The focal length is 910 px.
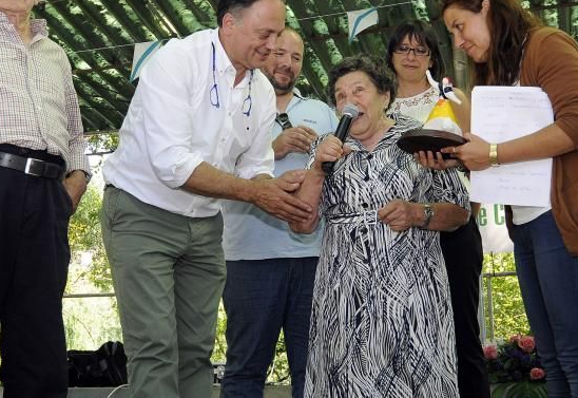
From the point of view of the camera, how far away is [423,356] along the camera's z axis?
9.21 feet

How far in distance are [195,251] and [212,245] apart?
86 mm

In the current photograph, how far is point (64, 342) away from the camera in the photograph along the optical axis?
106 inches

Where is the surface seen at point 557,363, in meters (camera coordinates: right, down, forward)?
(0.78, 0.48, 2.67)

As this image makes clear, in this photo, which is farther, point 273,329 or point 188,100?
point 273,329

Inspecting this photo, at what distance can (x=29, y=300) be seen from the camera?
2.60 meters

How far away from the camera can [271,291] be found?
3.49 metres

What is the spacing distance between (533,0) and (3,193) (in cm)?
665

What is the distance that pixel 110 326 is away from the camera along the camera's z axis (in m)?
10.1

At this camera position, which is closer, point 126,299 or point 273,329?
point 126,299

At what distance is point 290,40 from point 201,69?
2.60ft

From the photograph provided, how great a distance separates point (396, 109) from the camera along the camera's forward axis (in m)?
3.67

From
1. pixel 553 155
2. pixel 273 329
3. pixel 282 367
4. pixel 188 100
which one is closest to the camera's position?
pixel 553 155

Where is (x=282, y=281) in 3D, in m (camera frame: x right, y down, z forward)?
(-0.03, 0.32, 3.50)

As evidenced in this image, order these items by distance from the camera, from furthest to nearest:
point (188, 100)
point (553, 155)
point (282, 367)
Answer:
point (282, 367), point (188, 100), point (553, 155)

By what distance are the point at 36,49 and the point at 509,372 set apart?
2.67 metres

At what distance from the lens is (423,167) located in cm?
304

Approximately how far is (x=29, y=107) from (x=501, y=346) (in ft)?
9.26

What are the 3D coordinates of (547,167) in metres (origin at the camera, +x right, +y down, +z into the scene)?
(0.72, -0.09, 2.56)

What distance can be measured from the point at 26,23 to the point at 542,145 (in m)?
1.60

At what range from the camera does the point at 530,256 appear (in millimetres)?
2664

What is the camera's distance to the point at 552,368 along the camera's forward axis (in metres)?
2.69

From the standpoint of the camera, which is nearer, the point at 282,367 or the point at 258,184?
the point at 258,184
